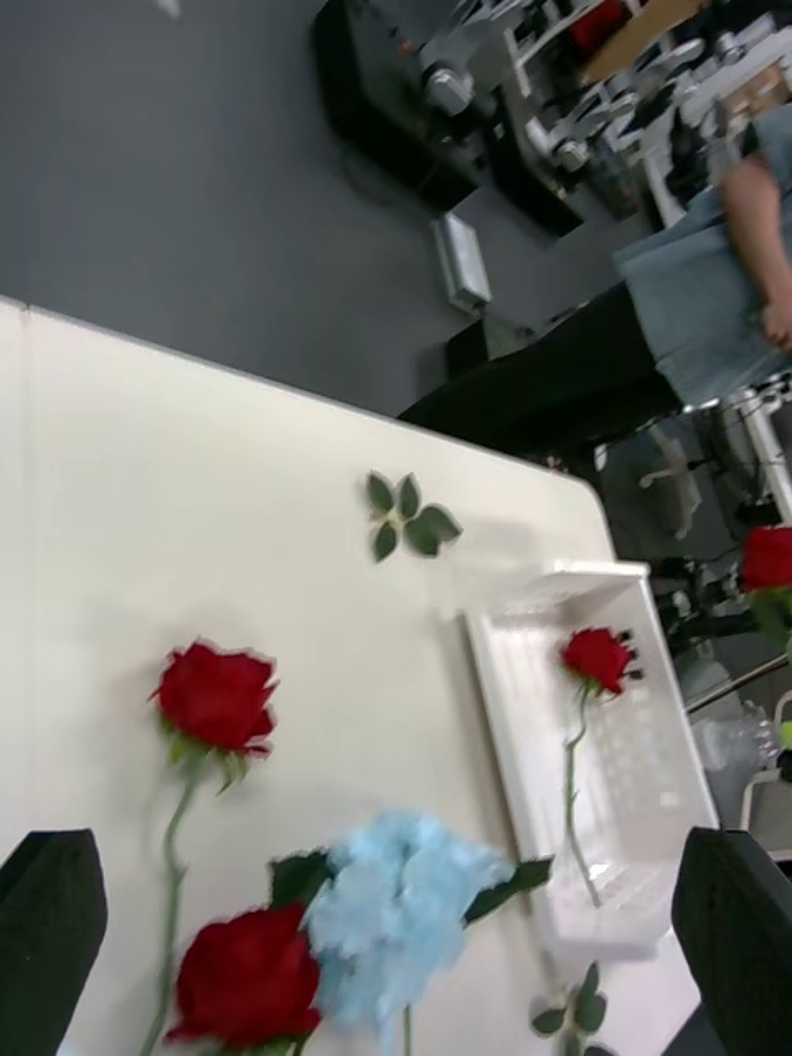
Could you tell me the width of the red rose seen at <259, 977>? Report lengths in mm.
About 82 mm.

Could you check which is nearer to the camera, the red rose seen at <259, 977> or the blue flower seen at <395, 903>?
The red rose.

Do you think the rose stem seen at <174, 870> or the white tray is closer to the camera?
The rose stem.

